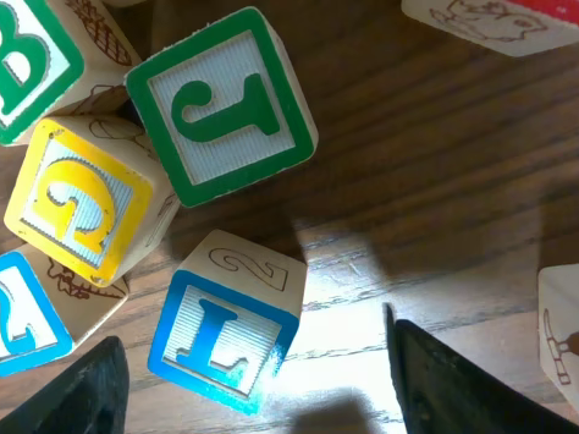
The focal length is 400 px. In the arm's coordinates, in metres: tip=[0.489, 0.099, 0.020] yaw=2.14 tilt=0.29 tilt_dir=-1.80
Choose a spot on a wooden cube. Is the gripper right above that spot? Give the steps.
Wooden cube: at (232, 306)
Where the gripper would land: (245, 363)
Gap right in the image ≈ -0.002 m
Gap up in the image ≈ 0.017 m
Image right, in the arm's axes = (cos(yaw), sin(yaw)) = (cos(2.14), sin(2.14)) = (-0.539, 0.842)
Image up, in the arm's axes = (-sin(yaw), cos(yaw)) = (-0.842, -0.539)
Move = gap right · image right + gap up · image up = -0.002 · (-0.539, 0.842) + 0.017 · (-0.842, -0.539) = (-0.013, -0.011) m
Goal = tip + move = (0.489, 0.099) + (-0.013, -0.011) = (0.476, 0.088) m
Length of the move = √((-0.013)² + (-0.011)²) = 0.017 m
Lined up (within 0.02 m)? 0.017 < 0.02, so yes
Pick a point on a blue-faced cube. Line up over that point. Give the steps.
Blue-faced cube: at (1, 305)
Where the gripper would land: (245, 363)
Gap right in the image ≈ -0.062 m
Gap up in the image ≈ 0.010 m
Image right, in the arm's axes = (cos(yaw), sin(yaw)) = (cos(2.14), sin(2.14)) = (-0.539, 0.842)
Image up, in the arm's axes = (-sin(yaw), cos(yaw)) = (-0.842, -0.539)
Move = gap right · image right + gap up · image up = -0.062 · (-0.539, 0.842) + 0.010 · (-0.842, -0.539) = (0.025, -0.058) m
Goal = tip + move = (0.489, 0.099) + (0.025, -0.058) = (0.514, 0.041) m
Length of the move = √(0.025² + (-0.058)²) = 0.063 m
Lined up already (within 0.02 m)? 0.063 ≥ 0.02, so no
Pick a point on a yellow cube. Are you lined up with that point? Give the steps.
Yellow cube: at (94, 203)
Where the gripper would land: (245, 363)
Gap right in the image ≈ -0.034 m
Gap up in the image ≈ 0.038 m
Image right, in the arm's axes = (cos(yaw), sin(yaw)) = (cos(2.14), sin(2.14)) = (-0.539, 0.842)
Image up, in the arm's axes = (-sin(yaw), cos(yaw)) = (-0.842, -0.539)
Move = gap right · image right + gap up · image up = -0.034 · (-0.539, 0.842) + 0.038 · (-0.842, -0.539) = (-0.014, -0.049) m
Goal = tip + move = (0.489, 0.099) + (-0.014, -0.049) = (0.475, 0.050) m
Length of the move = √((-0.014)² + (-0.049)²) = 0.051 m
Lined up (within 0.02 m)? 0.051 ≥ 0.02, so no
